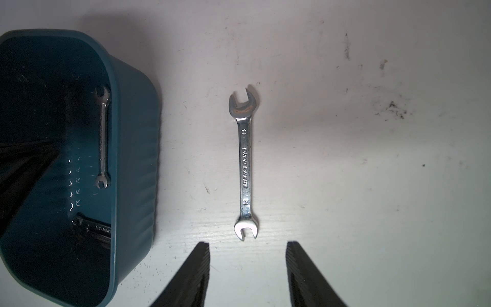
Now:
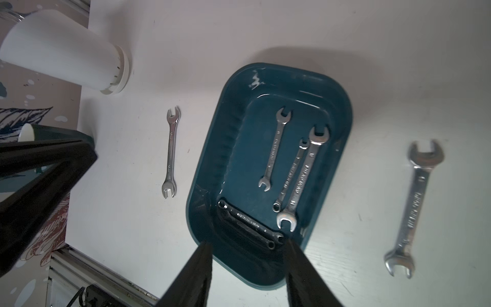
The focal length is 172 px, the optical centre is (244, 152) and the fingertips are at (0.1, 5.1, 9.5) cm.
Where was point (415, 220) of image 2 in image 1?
[248, 177]
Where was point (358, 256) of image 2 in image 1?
[215, 231]
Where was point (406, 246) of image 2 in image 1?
[247, 207]
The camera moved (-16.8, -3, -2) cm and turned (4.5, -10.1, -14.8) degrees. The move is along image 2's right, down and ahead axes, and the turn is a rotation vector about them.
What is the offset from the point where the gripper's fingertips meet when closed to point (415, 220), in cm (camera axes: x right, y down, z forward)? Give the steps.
In image 1: (248, 177)
Lens distortion: small
With the camera's turn undone = (248, 177) rotated by (-4.5, 10.1, 14.8) degrees = (270, 196)
Shift in x = 270 - 415 = -145 px
Pixels from centre = 270 - 244 = 26 px
Depth = (focal length · move right - pixels from centre · move ahead) / shift = (172 · (-16.8) - 26 · (-2)) / (-145) = (-2889.6 - (-52)) / (-145) = -2837.6 / (-145) = 19.6 cm
Right of the camera ≈ 19.5 cm
Down from the camera ≈ 7.3 cm
From the fingertips = (right, down, depth) - fingertips = (19.5, 7.3, 19.6) - (0.1, 5.1, 9.5) = (19.4, 2.2, 10.1) cm
Between the fingers? no
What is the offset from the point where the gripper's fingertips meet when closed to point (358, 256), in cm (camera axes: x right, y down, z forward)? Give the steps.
In image 1: (215, 231)
Lens distortion: small
With the camera's turn undone = (215, 231) rotated by (-4.5, 10.1, 14.8) degrees = (224, 239)
Shift in x = 224 - 358 = -134 px
Pixels from centre = 224 - 244 = -20 px
Depth = (focal length · move right - pixels from centre · move ahead) / shift = (172 · (-16.8) - (-20) · (-2)) / (-134) = (-2889.6 - 40) / (-134) = -2929.6 / (-134) = 21.9 cm
Right of the camera ≈ 14.5 cm
Down from the camera ≈ 12.4 cm
From the fingertips = (right, down, depth) - fingertips = (14.5, 12.4, 21.9) - (0.1, 5.1, 9.5) = (14.4, 7.3, 12.4) cm
Between the fingers? no
